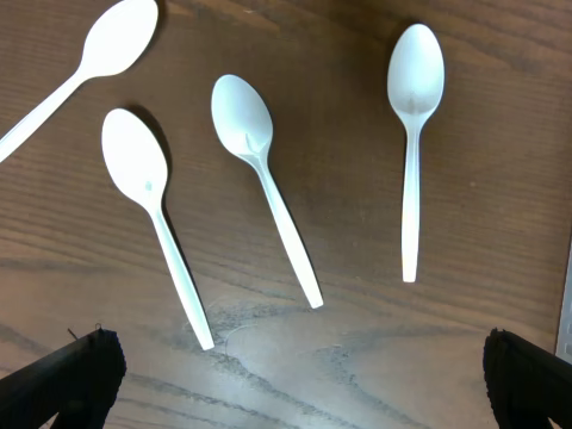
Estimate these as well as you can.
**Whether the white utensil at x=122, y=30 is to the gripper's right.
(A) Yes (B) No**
B

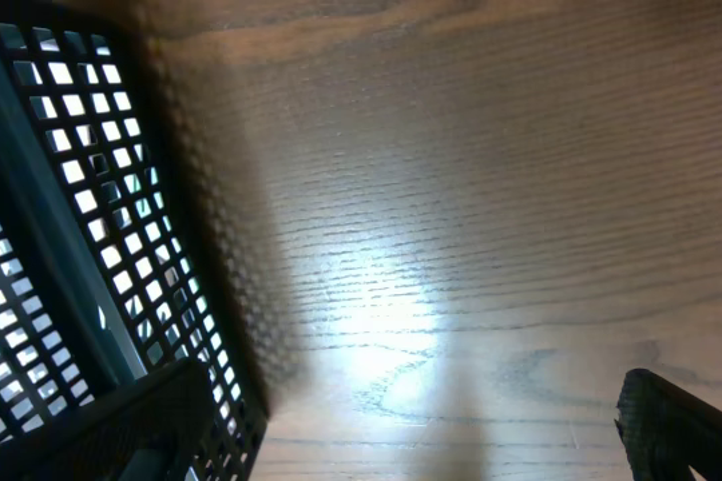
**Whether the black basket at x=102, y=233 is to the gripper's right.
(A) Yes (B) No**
B

